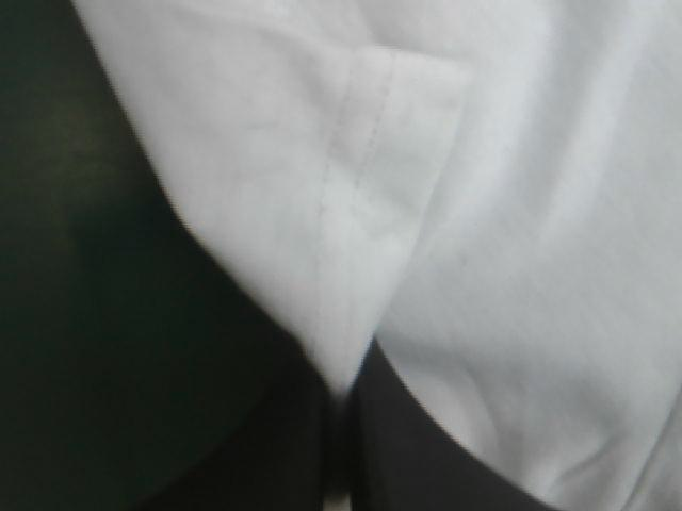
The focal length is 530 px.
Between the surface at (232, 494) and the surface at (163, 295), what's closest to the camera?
That's the surface at (232, 494).

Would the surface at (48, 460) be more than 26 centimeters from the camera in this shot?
nope

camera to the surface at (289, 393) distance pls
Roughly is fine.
9 centimeters.

